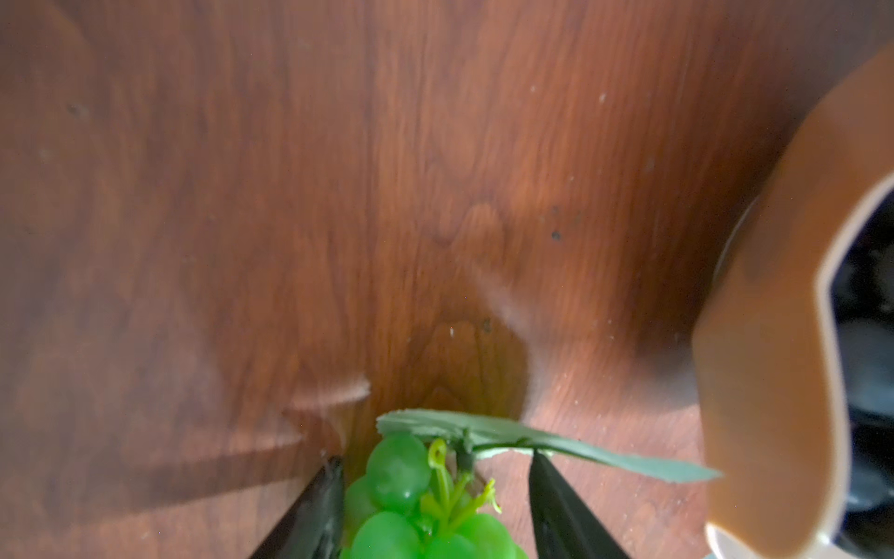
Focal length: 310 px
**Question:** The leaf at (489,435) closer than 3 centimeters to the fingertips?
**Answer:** yes

